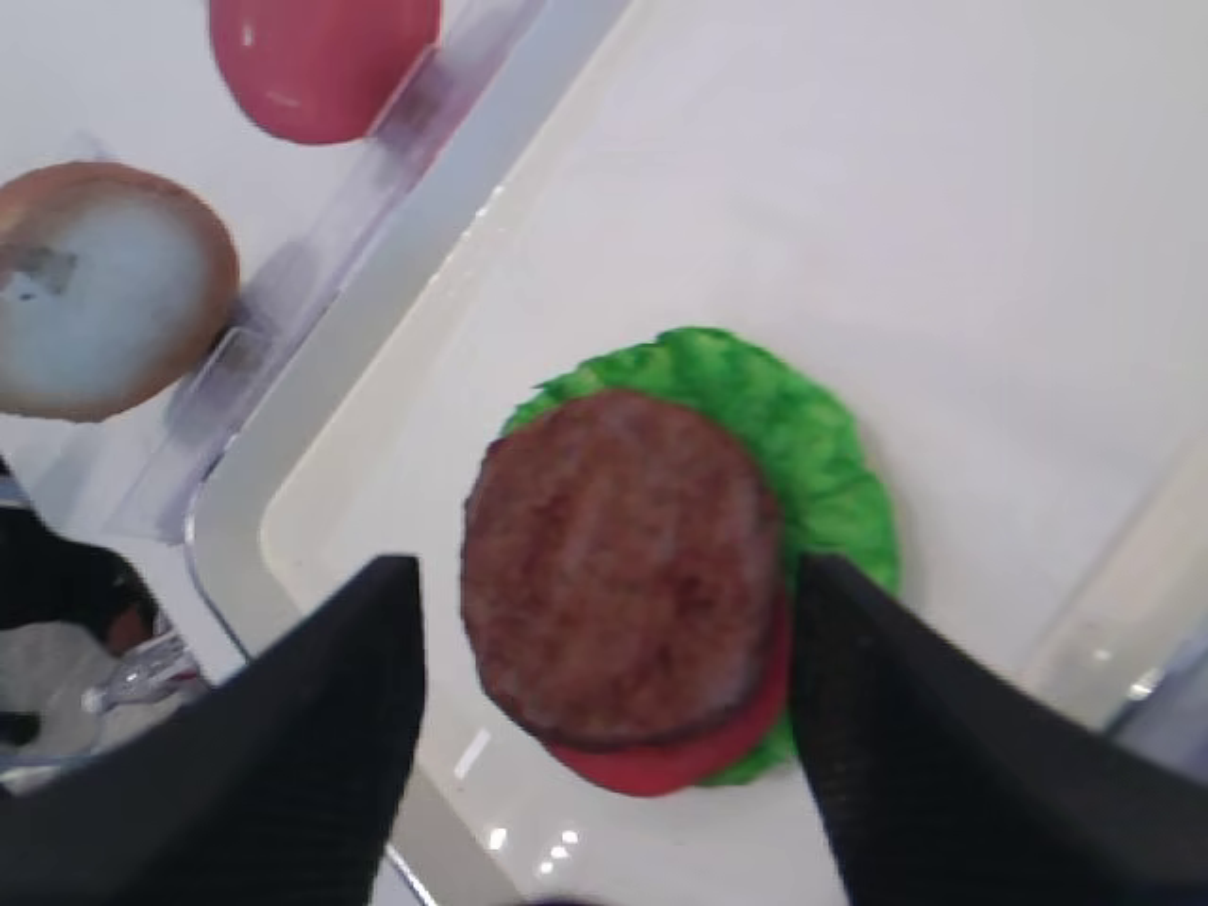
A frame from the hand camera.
- the outer patty grasp width (cm): 8
